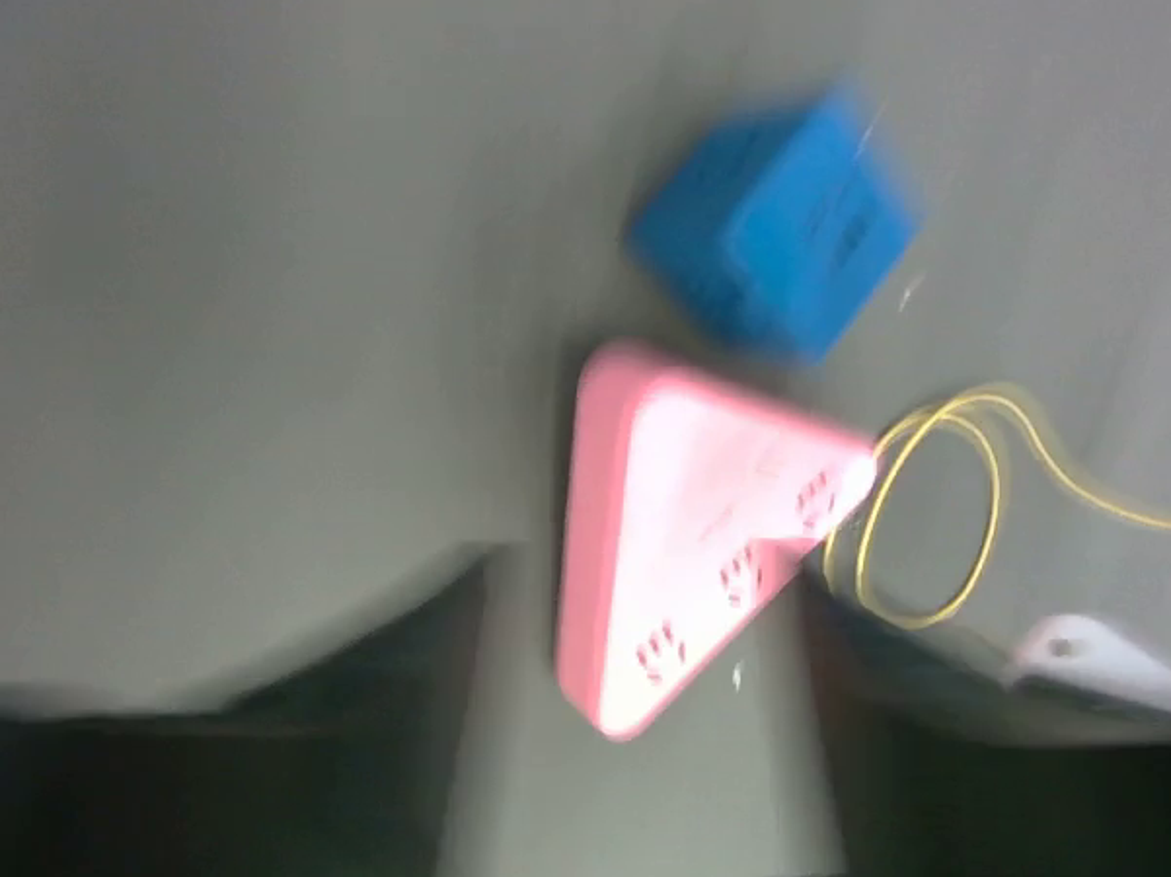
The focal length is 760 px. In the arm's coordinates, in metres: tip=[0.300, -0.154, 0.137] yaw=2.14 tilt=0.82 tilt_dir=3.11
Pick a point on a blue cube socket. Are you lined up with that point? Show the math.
Blue cube socket: pixel (776, 227)
Where the gripper would land if it went straight down: (451, 452)
Error right in the image ≈ 0.081 m
Error up in the image ≈ 0.069 m
Image right, in the arm's axes = (cos(yaw), sin(yaw)) = (cos(2.14), sin(2.14)) = (-0.539, 0.842)
Image up, in the arm's axes = (-sin(yaw), cos(yaw)) = (-0.842, -0.539)
Move = error right × image right + error up × image up = 0.081 × (-0.539, 0.842) + 0.069 × (-0.842, -0.539) = (-0.102, 0.031) m
Goal = tip + move = (0.300, -0.154) + (-0.102, 0.031) = (0.198, -0.123) m
Length of the move = √((-0.102)² + 0.031²) = 0.107 m
Lined up (within 0.02 m)? 0.107 ≥ 0.02, so no
